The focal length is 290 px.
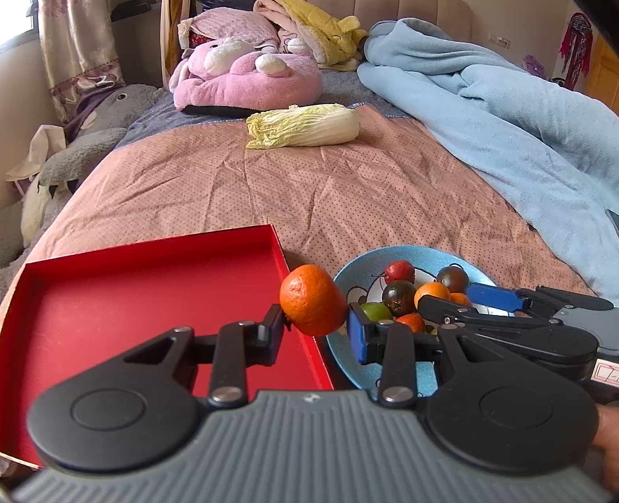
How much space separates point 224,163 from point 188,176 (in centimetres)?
6.5

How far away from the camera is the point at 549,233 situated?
1.120 feet

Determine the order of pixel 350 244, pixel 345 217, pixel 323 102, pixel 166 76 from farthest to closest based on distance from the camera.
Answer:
pixel 166 76
pixel 323 102
pixel 345 217
pixel 350 244

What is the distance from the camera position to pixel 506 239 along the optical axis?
0.374m

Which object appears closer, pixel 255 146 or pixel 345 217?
pixel 345 217

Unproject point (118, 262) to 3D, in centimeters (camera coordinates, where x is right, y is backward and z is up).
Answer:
(-21.8, -28.1, -1.4)

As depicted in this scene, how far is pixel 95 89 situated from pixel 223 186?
3.999 feet

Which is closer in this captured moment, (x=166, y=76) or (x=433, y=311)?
(x=433, y=311)

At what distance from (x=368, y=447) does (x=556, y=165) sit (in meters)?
0.575

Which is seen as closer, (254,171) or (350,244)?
(350,244)

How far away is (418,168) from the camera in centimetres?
47.9

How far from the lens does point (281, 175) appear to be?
1.465 feet

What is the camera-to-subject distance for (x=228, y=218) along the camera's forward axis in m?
0.368

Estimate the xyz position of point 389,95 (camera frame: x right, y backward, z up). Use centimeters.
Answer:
(21.7, -69.2, 42.3)

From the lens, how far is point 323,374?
0.209 metres

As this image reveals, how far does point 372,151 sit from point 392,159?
38 mm

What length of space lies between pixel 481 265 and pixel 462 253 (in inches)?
1.18

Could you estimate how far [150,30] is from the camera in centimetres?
123.6

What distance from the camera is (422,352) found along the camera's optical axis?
9.4 cm

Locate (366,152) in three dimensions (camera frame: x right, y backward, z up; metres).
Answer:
(0.101, -0.488, 0.174)

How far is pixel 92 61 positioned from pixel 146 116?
841mm

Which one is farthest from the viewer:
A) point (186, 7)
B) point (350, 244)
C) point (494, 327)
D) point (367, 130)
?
point (186, 7)

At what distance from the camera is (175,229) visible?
35.0 centimetres
